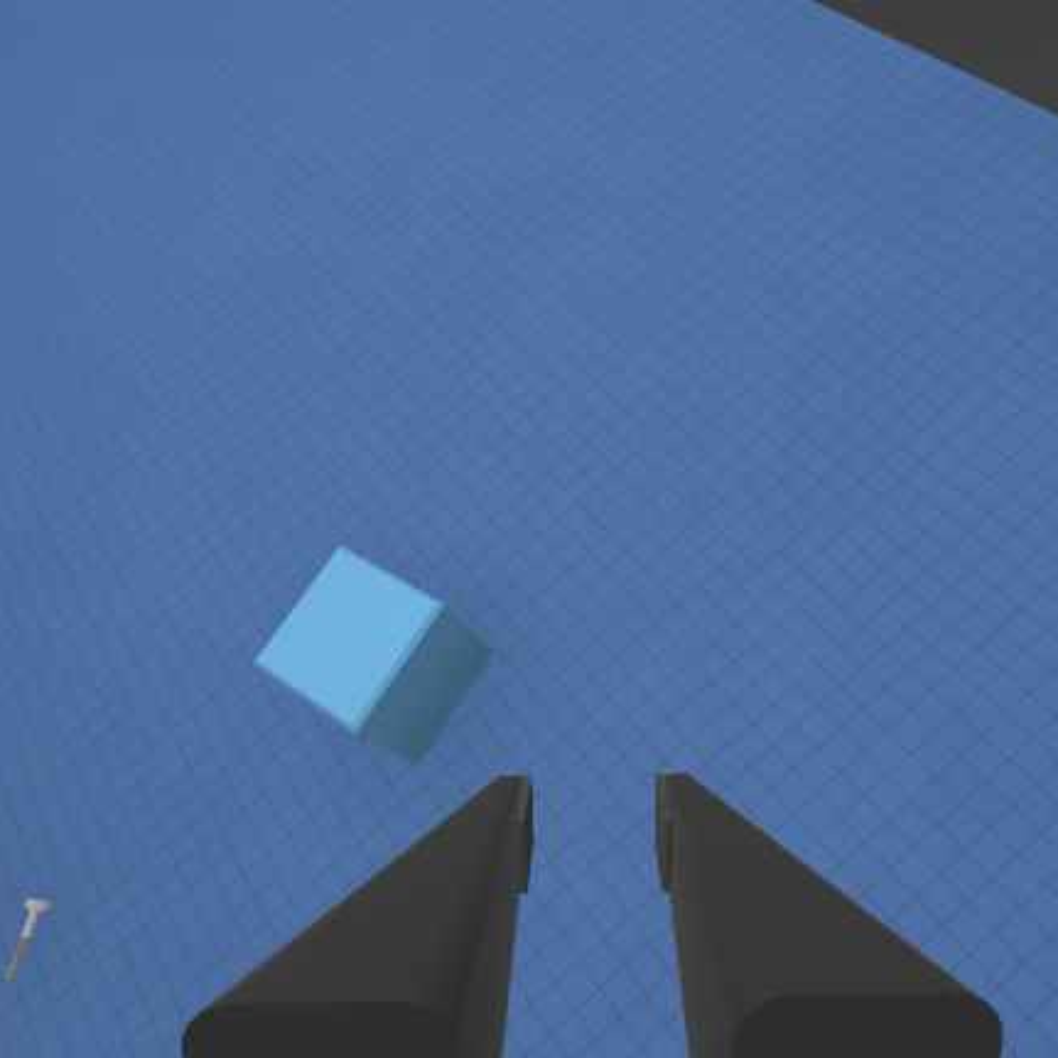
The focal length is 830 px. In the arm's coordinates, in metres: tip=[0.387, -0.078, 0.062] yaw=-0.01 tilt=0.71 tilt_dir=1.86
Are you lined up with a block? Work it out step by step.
Block: at (376, 656)
Spot straight below the gripper: (670, 858)
Offset right in the image ≈ -0.075 m
Offset up in the image ≈ 0.053 m
Image right, in the arm's axes = (cos(yaw), sin(yaw)) = (cos(-0.01), sin(-0.01)) = (1.000, -0.010)
Image up, in the arm's axes = (-sin(yaw), cos(yaw)) = (0.010, 1.000)
Move = offset right × image right + offset up × image up = -0.075 × (1.000, -0.010) + 0.053 × (0.010, 1.000) = (-0.074, 0.054) m
New position = tip + move = (0.387, -0.078) + (-0.074, 0.054) = (0.313, -0.024) m
Length of the move = √((-0.074)² + 0.054²) = 0.092 m
Lined up (within 0.02 m)? 0.092 ≥ 0.02, so no
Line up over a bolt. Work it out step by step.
Bolt: at (28, 931)
Spot straight below the gripper: (670, 858)
Offset right in the image ≈ -0.211 m
Offset up in the image ≈ -0.015 m
Image right, in the arm's axes = (cos(yaw), sin(yaw)) = (cos(-0.01), sin(-0.01)) = (1.000, -0.010)
Image up, in the arm's axes = (-sin(yaw), cos(yaw)) = (0.010, 1.000)
Move = offset right × image right + offset up × image up = -0.211 × (1.000, -0.010) + (-0.015) × (0.010, 1.000) = (-0.211, -0.013) m
New position = tip + move = (0.387, -0.078) + (-0.211, -0.013) = (0.176, -0.091) m
Length of the move = √((-0.211)² + (-0.013)²) = 0.211 m
Lined up already (within 0.02 m)? 0.211 ≥ 0.02, so no
